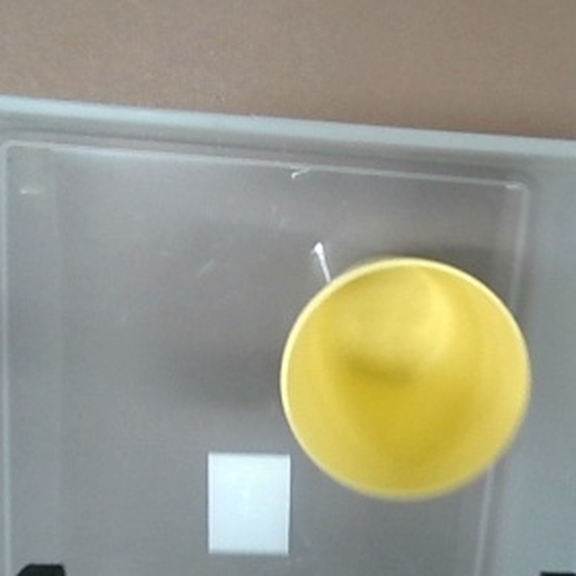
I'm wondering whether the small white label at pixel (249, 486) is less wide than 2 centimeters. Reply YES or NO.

NO

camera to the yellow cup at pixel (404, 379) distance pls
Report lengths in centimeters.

32.5 centimeters

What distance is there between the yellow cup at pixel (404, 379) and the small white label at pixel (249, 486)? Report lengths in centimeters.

8.3 centimeters

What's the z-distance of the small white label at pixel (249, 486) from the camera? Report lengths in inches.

13.5 inches

